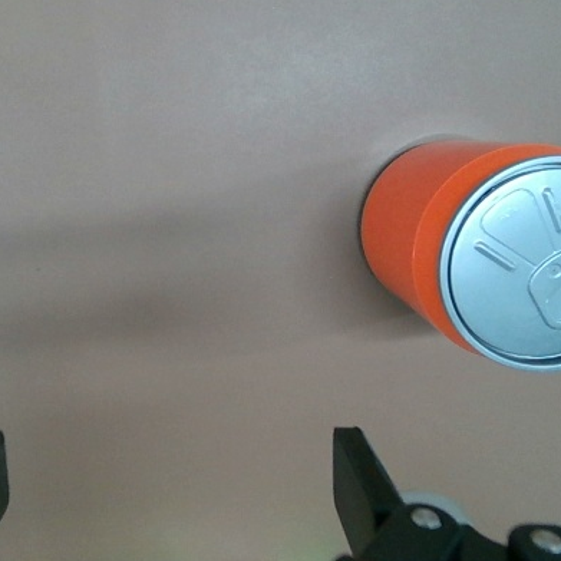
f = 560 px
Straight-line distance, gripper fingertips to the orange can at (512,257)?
Around 34.5cm to the orange can at (512,257).
